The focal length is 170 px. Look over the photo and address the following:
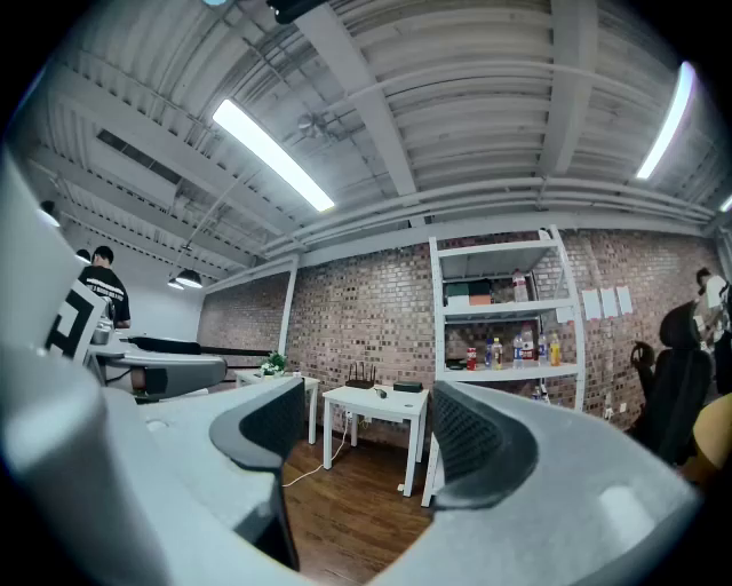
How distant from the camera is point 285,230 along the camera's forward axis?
236.3 cm

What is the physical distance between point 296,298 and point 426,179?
2.440 meters

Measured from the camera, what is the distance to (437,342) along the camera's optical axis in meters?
1.054

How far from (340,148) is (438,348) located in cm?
200.2

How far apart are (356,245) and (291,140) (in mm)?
1506

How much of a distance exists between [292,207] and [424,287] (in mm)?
2120

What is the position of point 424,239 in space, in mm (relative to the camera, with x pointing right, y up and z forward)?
(693, 661, 1975)

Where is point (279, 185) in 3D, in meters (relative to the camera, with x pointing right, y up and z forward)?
(-1.108, 1.376, 1.846)

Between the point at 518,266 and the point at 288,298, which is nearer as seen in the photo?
the point at 518,266

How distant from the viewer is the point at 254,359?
268.3 cm

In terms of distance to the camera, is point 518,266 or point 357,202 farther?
point 357,202

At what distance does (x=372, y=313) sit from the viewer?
2.008 m

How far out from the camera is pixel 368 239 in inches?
91.67

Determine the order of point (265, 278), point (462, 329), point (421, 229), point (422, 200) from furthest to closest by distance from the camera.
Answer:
point (265, 278), point (421, 229), point (422, 200), point (462, 329)

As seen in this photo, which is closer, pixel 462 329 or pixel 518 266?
pixel 518 266

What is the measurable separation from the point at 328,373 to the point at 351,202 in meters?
2.223

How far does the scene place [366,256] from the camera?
7.448 ft

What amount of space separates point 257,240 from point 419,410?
3363mm

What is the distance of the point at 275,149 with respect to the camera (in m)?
0.920

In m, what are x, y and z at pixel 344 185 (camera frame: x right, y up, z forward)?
(-0.275, 1.334, 1.913)

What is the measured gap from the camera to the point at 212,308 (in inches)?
169.66

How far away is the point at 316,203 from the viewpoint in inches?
56.72

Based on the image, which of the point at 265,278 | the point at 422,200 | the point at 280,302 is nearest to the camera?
the point at 422,200
